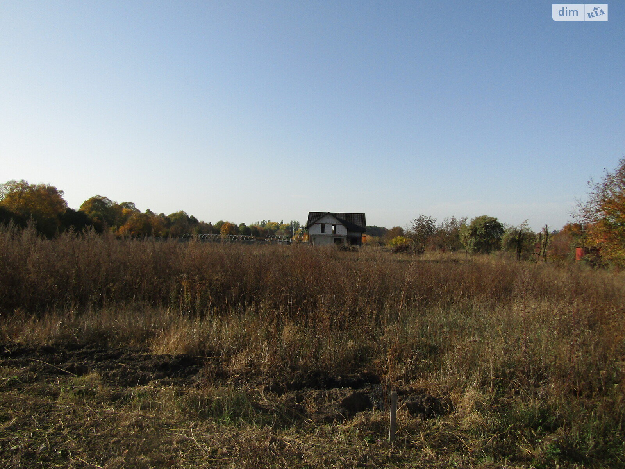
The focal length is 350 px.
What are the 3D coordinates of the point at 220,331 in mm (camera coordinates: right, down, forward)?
(-1482, 1557, 5594)

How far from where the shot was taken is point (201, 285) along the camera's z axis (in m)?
7.46

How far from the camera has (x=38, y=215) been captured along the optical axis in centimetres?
3162

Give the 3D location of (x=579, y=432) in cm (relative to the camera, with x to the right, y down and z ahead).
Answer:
(246, 182, 321)

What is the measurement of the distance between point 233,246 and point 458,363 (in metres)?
7.48

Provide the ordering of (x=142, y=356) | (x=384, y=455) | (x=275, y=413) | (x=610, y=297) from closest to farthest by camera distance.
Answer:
(x=384, y=455), (x=275, y=413), (x=142, y=356), (x=610, y=297)

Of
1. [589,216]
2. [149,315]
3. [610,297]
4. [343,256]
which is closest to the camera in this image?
[149,315]

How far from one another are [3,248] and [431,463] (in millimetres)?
8973

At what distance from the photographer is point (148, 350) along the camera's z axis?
199 inches

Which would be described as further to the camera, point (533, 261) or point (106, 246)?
point (533, 261)

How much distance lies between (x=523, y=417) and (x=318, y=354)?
243 centimetres

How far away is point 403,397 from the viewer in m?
3.77

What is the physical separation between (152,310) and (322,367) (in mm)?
4221

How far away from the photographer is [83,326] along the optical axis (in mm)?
5648

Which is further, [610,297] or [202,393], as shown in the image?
[610,297]

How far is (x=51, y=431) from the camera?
9.85 feet

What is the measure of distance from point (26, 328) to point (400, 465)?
19.1 feet

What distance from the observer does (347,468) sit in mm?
2688

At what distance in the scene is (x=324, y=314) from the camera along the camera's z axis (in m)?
5.63

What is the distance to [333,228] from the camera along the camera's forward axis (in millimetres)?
52469

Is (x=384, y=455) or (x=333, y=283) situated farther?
(x=333, y=283)

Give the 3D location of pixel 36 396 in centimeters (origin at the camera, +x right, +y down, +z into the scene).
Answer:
(-288, 169, 364)

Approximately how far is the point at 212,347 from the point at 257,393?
56.5 inches
